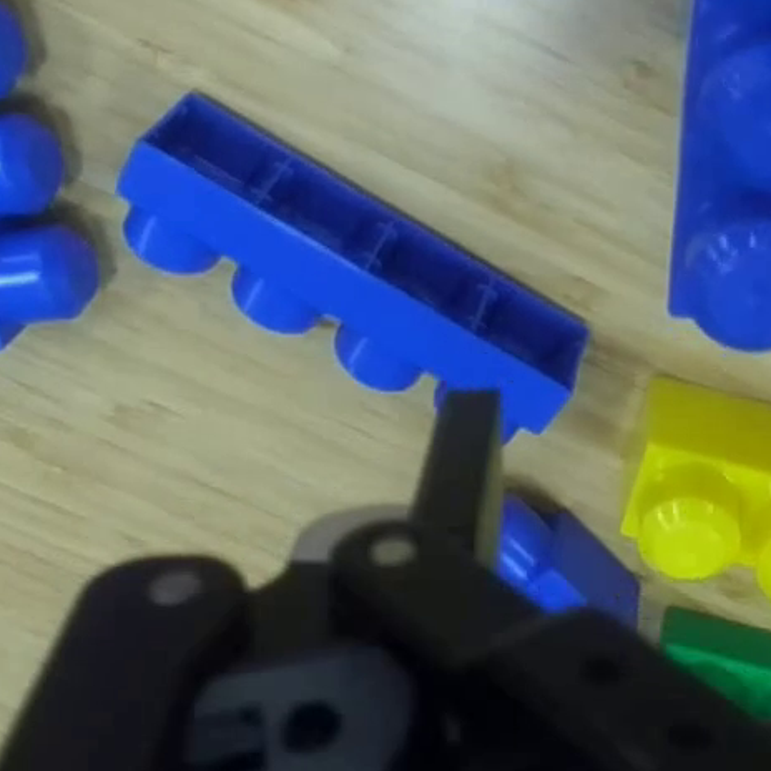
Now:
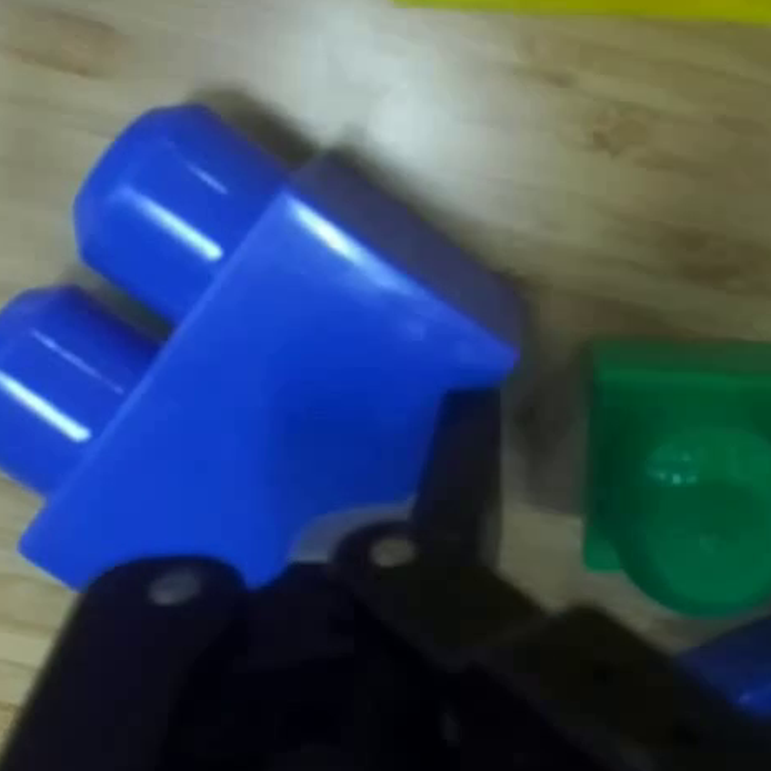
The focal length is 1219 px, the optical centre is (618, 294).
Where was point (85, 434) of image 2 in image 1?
hidden
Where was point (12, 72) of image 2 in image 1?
hidden
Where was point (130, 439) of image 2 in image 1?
hidden
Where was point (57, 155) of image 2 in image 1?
hidden
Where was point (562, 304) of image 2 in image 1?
[660, 589]
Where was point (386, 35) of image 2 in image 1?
[609, 469]
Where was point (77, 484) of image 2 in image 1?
hidden
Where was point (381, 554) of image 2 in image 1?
on the gripper
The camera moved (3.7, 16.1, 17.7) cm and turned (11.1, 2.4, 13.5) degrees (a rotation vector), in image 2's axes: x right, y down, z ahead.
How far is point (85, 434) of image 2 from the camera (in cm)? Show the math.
In image 1: hidden, so can't triangulate
Depth ≈ 15.8 cm
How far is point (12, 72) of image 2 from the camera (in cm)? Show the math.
In image 1: hidden, so can't triangulate
Depth ≈ 17.3 cm
